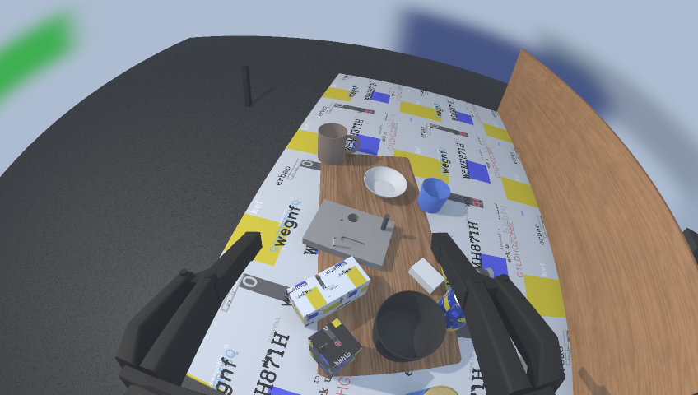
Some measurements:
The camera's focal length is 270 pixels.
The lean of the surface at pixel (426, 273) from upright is 90 degrees.
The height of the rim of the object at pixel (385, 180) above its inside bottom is 27 millimetres.
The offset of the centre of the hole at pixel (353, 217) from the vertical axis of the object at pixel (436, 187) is 224 millimetres.
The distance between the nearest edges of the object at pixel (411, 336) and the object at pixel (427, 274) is 55 millimetres.
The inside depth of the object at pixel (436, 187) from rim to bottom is 57 millimetres.
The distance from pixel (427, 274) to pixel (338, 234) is 208 millimetres.
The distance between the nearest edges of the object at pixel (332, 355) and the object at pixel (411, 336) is 42 millimetres.
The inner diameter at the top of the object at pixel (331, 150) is 78 millimetres.
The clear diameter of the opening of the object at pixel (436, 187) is 74 millimetres.
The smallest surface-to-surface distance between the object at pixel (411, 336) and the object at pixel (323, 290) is 48 millimetres.
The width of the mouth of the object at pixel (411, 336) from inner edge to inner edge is 121 millimetres.
